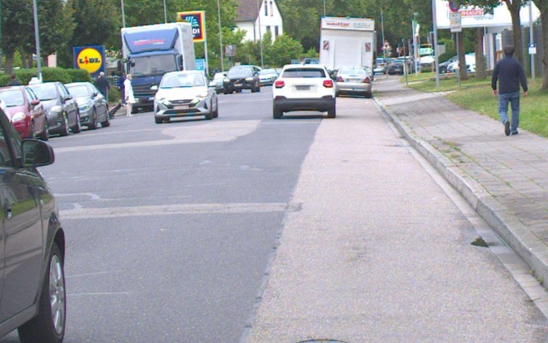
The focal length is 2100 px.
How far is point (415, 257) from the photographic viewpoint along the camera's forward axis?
16499 mm

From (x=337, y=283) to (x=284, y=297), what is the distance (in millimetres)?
917

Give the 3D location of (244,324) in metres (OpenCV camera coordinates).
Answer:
(-0.17, 0.89, 12.32)

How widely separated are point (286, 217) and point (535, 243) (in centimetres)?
434

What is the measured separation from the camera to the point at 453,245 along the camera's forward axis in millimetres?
17793

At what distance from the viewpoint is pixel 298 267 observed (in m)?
15.9

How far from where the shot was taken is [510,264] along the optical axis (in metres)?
16.2

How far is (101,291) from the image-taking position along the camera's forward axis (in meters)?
14.3

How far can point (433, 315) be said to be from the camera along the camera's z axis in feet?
41.7

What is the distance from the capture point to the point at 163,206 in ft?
74.4

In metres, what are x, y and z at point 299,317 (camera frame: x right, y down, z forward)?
(0.15, 0.87, 12.70)

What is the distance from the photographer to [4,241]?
7.86 metres

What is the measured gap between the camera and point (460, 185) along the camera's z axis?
26.3m

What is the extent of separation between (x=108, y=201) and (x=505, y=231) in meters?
6.62

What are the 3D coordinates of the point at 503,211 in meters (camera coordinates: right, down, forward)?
(2.23, 0.38, 20.38)
